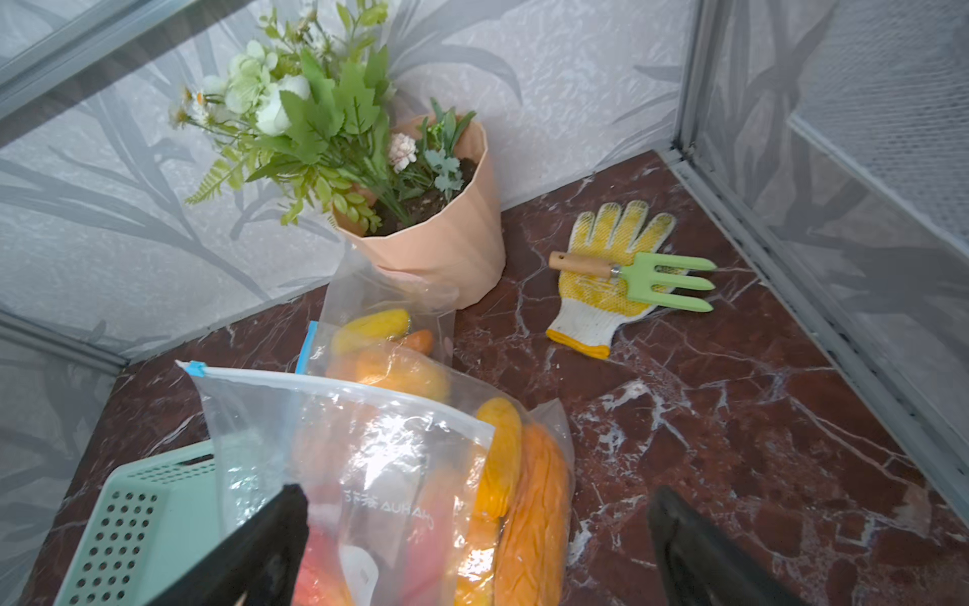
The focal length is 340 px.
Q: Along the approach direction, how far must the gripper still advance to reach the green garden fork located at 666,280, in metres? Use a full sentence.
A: The remaining forward travel before the fingers are even with the green garden fork located at 666,280 is 0.319 metres.
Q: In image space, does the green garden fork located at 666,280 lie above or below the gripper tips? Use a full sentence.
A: In the camera image, the green garden fork located at 666,280 is above the gripper tips.
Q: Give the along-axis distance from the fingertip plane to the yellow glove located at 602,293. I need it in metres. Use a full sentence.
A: The forward offset of the yellow glove located at 602,293 from the gripper's fingertips along the gripper's pointing direction is 0.333 metres.
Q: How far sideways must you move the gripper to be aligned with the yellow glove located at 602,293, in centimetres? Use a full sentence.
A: To be in line with the yellow glove located at 602,293, the fingertips should slide 16.2 centimetres right.
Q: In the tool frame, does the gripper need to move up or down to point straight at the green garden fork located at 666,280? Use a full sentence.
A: To aim directly at the green garden fork located at 666,280, the end effector must shift, in its own frame, down.
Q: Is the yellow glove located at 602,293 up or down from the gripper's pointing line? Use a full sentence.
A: To aim directly at the yellow glove located at 602,293, the end effector must shift, in its own frame, down.
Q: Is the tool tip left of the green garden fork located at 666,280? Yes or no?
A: Yes
